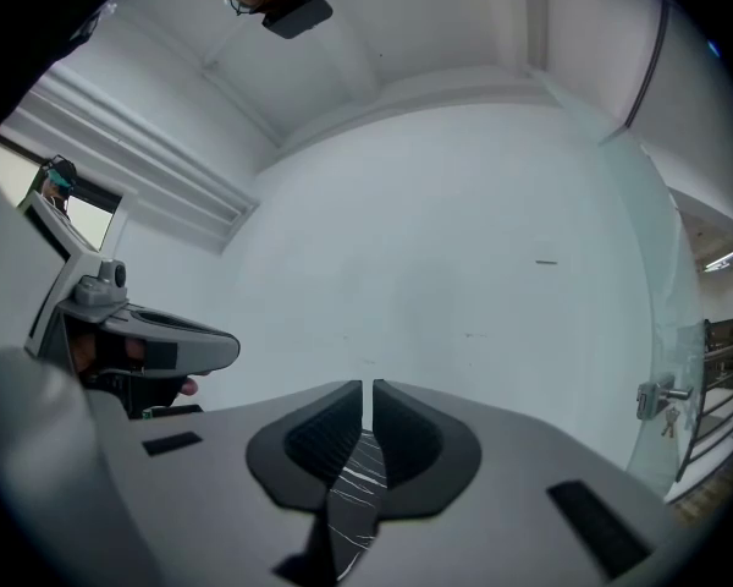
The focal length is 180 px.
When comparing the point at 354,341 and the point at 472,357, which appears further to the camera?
the point at 354,341

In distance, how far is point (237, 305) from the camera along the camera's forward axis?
46.46 inches

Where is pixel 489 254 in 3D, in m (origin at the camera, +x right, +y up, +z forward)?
(0.455, 0.142, 0.604)

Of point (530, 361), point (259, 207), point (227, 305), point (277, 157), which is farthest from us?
point (277, 157)

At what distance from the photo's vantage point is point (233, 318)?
1167 mm

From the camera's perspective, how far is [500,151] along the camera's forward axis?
63.8 cm

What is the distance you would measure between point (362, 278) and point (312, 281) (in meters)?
0.28

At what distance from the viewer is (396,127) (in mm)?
930

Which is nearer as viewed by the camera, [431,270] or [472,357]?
[472,357]

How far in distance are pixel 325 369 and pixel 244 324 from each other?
0.71 m

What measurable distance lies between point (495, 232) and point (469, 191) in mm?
225

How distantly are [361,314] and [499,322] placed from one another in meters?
0.52

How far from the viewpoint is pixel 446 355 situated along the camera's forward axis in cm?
59.8

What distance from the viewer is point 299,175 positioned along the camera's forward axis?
121.4 cm

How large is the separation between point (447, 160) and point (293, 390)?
4.471ft

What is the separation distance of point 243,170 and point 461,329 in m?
2.33

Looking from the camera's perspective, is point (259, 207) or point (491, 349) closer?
point (491, 349)

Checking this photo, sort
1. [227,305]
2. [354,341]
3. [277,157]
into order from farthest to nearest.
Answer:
1. [277,157]
2. [227,305]
3. [354,341]

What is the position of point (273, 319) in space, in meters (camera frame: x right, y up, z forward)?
(-0.533, -0.151, 0.982)

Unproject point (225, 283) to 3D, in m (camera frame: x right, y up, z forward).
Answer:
(-1.196, 0.085, 1.339)

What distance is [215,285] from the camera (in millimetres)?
1429

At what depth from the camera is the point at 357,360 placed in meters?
0.73

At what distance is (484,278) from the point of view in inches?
23.52
